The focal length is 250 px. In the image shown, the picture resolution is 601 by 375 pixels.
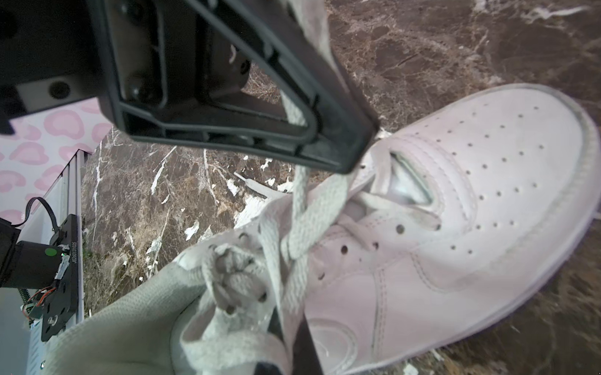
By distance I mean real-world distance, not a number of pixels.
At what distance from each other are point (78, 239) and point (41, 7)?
0.504m

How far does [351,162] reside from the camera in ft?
0.214

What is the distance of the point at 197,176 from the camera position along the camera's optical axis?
0.310 metres

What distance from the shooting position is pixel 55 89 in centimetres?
7.1

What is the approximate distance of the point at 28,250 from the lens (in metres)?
0.348

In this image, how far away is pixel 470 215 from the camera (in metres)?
0.106

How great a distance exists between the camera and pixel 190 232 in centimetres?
27.8

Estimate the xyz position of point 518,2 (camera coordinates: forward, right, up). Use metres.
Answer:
(0.190, 0.162, 0.130)

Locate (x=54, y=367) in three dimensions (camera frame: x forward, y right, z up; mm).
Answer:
(107, -110, -75)

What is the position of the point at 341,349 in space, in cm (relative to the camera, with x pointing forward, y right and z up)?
(11.3, 1.8, -6.7)

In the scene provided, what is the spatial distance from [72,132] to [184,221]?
51.7 cm

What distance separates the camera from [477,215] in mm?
106

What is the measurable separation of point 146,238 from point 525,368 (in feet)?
1.203

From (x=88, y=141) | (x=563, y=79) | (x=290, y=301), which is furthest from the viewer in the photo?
(x=88, y=141)

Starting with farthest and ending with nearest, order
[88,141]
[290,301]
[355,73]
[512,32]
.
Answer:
[88,141]
[355,73]
[512,32]
[290,301]

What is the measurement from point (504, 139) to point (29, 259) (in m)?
0.553

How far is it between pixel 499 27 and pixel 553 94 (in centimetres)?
10.7

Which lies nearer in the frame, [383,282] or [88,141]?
[383,282]

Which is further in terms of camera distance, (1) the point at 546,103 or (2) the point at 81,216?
(2) the point at 81,216

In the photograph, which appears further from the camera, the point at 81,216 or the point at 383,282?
the point at 81,216

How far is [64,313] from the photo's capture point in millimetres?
333

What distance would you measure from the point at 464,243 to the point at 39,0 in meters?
0.156

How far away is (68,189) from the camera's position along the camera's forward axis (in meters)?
0.527
